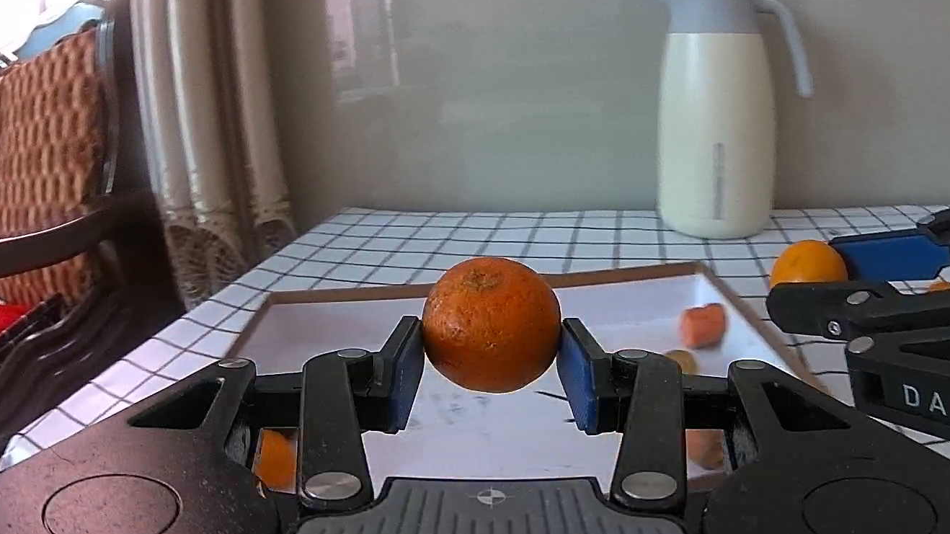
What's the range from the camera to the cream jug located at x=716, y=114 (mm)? ~512 mm.
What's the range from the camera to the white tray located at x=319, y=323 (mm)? ~390 mm.
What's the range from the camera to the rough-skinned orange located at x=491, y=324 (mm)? ~136 mm.
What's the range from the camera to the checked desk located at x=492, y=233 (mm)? ~631 mm.
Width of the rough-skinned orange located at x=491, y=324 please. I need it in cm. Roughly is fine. ~4 cm.
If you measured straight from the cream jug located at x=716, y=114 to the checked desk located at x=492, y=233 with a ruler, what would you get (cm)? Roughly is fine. ~29 cm.
